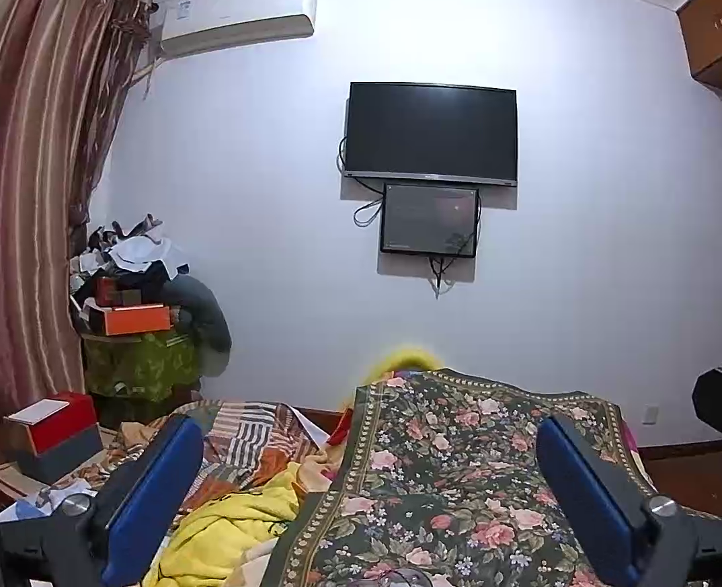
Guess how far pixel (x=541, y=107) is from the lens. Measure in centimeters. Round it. 161 cm
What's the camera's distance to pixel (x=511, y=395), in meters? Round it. 1.05 m
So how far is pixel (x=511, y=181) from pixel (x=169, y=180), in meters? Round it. 1.63 m
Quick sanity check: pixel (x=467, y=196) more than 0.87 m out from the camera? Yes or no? yes
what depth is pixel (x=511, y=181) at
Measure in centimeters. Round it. 160 cm
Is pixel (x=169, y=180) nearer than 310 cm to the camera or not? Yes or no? yes
